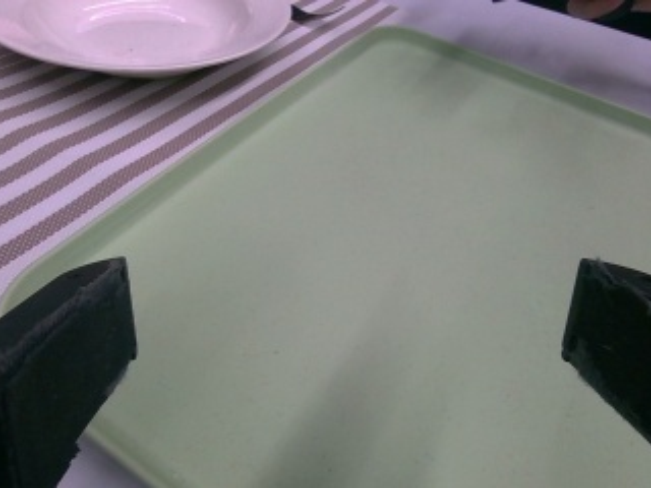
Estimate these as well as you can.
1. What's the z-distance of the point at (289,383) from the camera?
171 mm.
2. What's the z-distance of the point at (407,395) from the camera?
176 mm.
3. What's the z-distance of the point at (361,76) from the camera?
336 mm.
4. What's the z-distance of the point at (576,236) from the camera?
252 mm.
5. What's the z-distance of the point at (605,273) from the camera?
81 mm.
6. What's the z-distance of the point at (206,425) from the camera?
156 mm.
